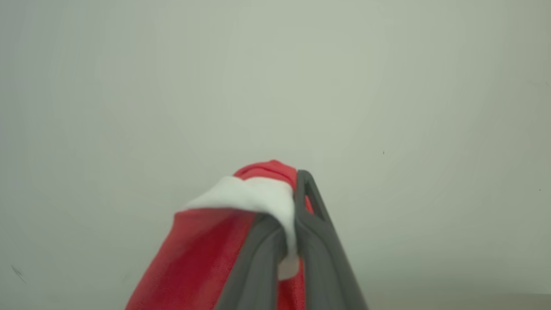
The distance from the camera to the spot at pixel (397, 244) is 73.5cm.
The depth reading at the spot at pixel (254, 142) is 61.4cm.
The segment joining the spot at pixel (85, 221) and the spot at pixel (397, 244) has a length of 77.8cm.
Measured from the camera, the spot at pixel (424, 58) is 59.7cm away.
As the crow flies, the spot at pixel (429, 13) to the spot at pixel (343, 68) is 20.6cm.
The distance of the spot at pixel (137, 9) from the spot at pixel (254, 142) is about 33.2cm.
